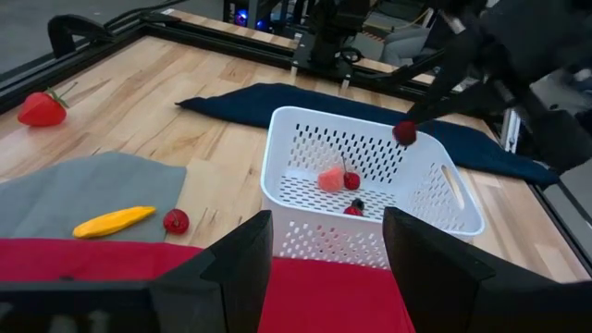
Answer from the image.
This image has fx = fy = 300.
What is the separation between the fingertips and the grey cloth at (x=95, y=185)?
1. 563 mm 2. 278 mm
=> 2. 278 mm
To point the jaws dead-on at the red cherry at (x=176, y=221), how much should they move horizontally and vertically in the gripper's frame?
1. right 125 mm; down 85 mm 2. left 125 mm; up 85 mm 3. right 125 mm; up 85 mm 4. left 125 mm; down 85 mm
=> 4. left 125 mm; down 85 mm
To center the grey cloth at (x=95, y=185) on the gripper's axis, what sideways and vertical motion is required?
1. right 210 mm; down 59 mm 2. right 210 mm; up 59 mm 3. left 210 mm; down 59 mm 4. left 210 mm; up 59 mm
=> 3. left 210 mm; down 59 mm
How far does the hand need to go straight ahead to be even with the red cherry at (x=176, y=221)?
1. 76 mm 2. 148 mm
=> 2. 148 mm
